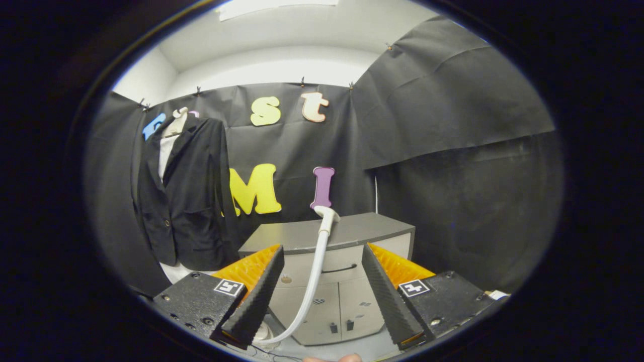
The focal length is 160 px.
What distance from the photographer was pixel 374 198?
105.3cm

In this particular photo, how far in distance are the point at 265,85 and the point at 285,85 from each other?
151 mm

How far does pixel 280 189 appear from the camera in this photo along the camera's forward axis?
980 millimetres

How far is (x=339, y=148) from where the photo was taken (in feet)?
3.671

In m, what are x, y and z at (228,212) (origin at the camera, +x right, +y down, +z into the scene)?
(-0.331, 0.111, 0.467)

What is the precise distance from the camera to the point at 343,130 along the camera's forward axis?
1120mm

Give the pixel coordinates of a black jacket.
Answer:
[183, 196]

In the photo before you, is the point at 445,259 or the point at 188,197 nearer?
the point at 188,197

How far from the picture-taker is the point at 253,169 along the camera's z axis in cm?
91.8

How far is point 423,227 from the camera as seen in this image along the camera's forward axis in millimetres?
652

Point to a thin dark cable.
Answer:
(266, 352)

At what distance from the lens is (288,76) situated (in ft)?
3.330

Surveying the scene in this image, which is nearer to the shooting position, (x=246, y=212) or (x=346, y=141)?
(x=246, y=212)

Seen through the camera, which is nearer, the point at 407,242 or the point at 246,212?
the point at 407,242

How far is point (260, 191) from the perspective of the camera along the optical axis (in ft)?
3.047

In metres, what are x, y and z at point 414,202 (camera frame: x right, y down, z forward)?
(0.439, 0.110, 0.724)

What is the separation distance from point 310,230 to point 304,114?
0.865 meters

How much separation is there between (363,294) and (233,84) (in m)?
1.697

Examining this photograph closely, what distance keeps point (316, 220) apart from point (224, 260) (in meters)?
0.453

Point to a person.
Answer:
[347,358]

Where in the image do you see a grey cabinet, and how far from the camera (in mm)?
(351, 229), 560 mm
